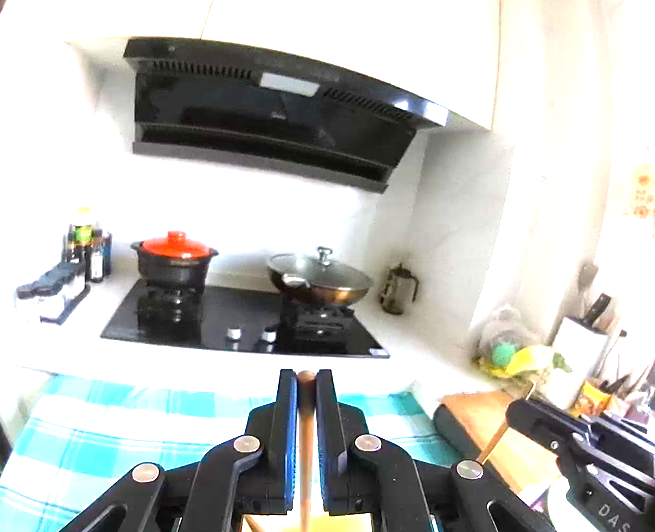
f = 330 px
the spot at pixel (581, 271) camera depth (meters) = 0.805
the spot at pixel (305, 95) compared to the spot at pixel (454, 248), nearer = spot at pixel (305, 95)
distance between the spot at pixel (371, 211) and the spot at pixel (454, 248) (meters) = 0.371
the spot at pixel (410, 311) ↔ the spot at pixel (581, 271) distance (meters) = 0.671
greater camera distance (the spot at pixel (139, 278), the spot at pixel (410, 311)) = spot at pixel (410, 311)
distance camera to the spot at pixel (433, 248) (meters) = 1.160
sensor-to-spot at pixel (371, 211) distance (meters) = 1.270
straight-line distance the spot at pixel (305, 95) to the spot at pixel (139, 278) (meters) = 0.812
